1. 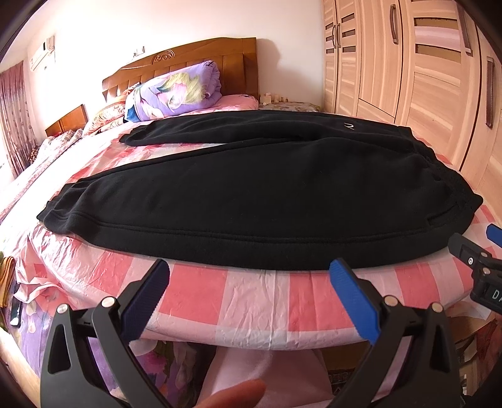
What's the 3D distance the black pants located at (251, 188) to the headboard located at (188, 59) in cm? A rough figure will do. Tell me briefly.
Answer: It comes to 179 cm.
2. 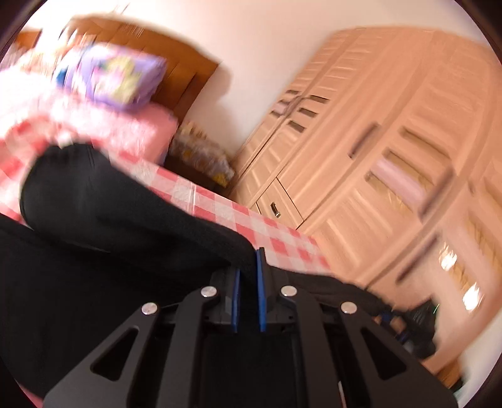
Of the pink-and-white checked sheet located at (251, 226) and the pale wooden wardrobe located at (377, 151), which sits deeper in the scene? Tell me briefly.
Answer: The pale wooden wardrobe is further away.
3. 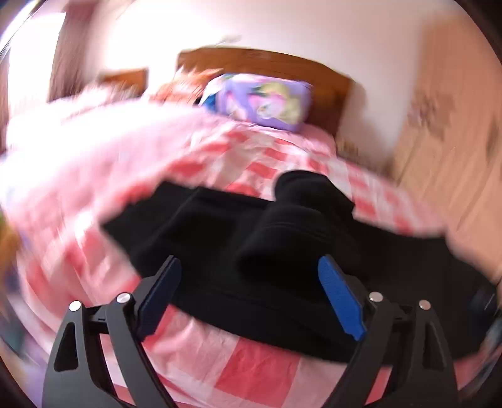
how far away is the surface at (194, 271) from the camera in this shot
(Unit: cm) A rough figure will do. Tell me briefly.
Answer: Depth: 18 cm.
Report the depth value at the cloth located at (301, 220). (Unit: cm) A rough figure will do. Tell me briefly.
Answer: I'd estimate 20 cm.
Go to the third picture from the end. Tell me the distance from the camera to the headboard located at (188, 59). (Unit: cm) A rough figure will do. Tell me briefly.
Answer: Maybe 133 cm.
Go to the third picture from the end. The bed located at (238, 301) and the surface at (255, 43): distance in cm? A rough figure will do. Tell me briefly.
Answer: Around 187 cm.
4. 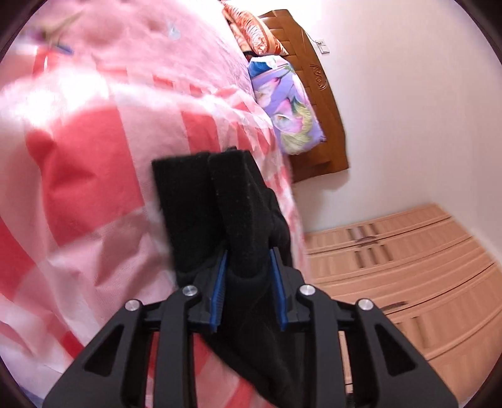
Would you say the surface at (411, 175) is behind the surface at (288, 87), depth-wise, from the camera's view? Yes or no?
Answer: yes
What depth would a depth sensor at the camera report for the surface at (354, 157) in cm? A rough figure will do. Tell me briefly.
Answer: I'd say 165 cm.
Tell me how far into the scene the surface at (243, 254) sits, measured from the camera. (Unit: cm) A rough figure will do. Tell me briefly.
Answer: It's roughly 11 cm from the lens.
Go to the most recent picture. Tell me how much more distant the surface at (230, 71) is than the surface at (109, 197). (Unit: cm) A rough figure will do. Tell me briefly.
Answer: My estimate is 57 cm.
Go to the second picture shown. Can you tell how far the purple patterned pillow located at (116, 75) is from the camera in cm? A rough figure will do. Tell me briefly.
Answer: The depth is 66 cm.
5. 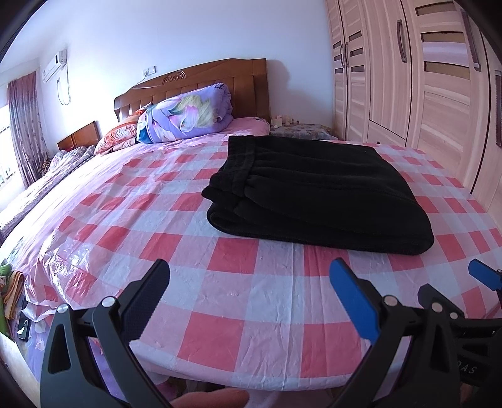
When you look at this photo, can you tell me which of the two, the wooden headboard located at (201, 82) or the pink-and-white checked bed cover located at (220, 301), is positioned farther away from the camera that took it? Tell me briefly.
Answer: The wooden headboard is further.
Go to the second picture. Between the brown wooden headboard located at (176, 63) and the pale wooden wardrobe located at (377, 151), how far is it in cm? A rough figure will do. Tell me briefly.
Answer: About 148 cm.
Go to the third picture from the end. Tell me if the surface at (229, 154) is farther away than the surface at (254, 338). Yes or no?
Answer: yes
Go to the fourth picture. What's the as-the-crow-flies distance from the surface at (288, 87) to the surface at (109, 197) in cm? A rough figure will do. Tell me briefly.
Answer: Approximately 120 cm.
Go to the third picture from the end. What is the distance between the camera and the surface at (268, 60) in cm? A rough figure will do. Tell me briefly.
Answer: It's about 136 cm away.
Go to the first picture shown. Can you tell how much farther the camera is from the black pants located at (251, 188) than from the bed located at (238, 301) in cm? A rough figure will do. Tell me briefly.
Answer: My estimate is 10 cm.
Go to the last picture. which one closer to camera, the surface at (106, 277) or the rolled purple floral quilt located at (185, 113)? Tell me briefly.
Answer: Closer: the surface at (106, 277)
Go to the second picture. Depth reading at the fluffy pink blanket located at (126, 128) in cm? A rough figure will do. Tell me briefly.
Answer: Somewhere near 72 cm.
